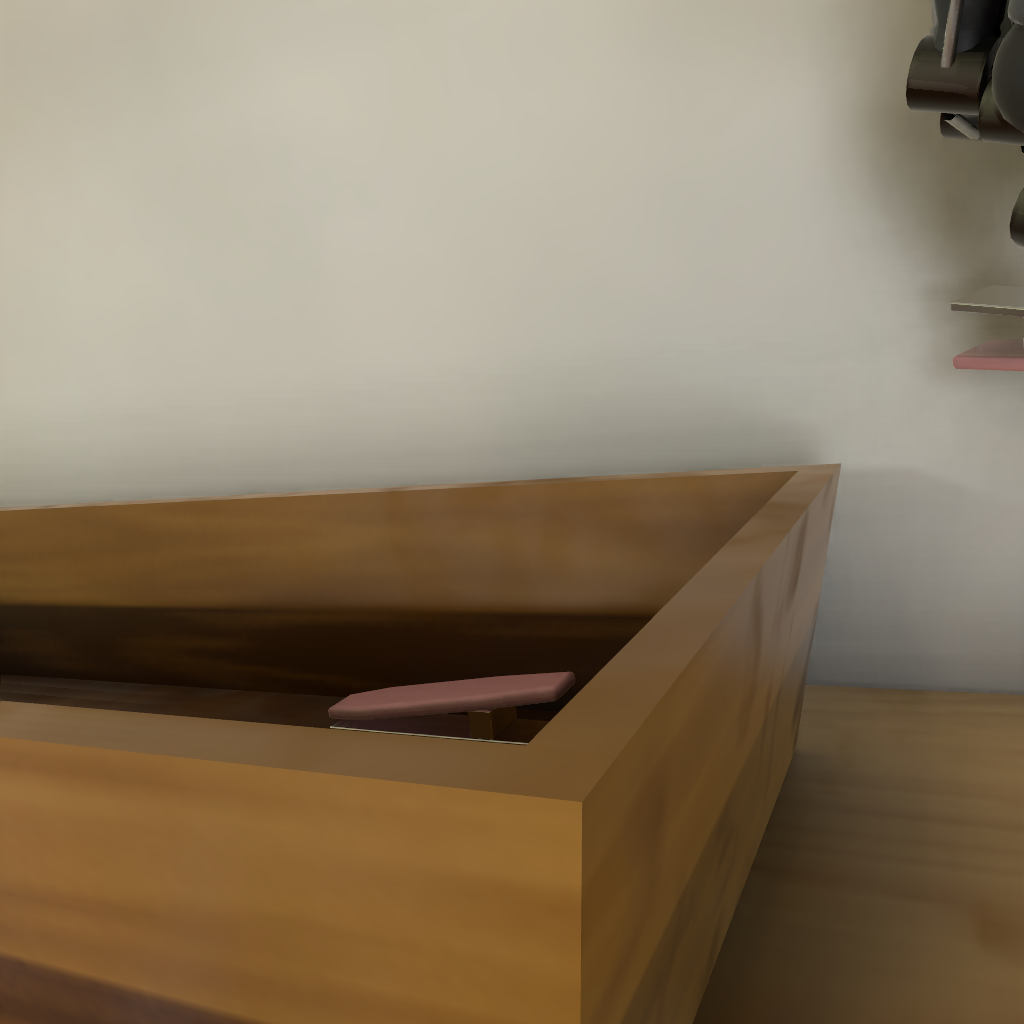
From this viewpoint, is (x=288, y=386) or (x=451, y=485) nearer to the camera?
(x=451, y=485)

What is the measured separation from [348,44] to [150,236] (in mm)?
97

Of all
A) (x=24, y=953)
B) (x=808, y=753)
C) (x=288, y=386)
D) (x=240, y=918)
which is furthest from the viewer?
(x=288, y=386)

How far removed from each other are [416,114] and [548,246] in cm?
5.6

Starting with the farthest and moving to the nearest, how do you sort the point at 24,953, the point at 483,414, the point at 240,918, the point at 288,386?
the point at 288,386 → the point at 483,414 → the point at 24,953 → the point at 240,918

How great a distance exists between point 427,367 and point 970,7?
0.559 feet

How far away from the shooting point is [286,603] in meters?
0.266

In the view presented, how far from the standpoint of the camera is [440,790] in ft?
0.233

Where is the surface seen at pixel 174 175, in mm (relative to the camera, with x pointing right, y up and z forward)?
(-111, 111, 308)

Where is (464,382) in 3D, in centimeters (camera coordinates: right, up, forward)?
(-1.4, 3.8, 27.7)

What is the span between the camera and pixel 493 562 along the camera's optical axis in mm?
237

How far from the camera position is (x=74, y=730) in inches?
3.64

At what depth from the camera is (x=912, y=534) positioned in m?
0.232

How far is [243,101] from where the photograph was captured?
29.1 cm

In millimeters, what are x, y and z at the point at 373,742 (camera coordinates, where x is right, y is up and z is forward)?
(-12, -20, 81)

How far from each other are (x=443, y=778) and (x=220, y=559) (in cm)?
22.0

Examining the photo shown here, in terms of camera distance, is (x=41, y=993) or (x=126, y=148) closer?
(x=41, y=993)

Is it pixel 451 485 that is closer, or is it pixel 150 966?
pixel 150 966

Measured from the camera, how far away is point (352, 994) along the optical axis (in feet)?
0.281

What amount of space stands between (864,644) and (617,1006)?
0.580 feet

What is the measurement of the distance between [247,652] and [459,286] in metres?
0.123

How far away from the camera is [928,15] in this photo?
20.9cm

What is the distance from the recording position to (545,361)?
26.5 centimetres
